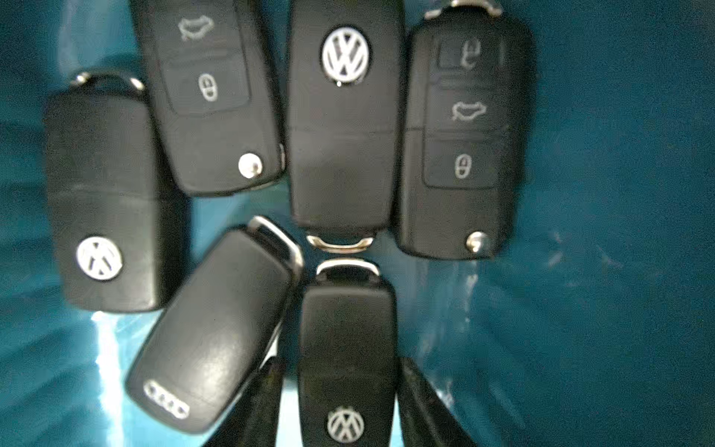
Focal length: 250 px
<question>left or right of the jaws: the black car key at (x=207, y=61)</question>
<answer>Left.</answer>
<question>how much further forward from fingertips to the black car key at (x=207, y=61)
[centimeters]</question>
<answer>About 1.0 cm.</answer>
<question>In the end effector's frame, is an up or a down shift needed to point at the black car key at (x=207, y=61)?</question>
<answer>Up.</answer>
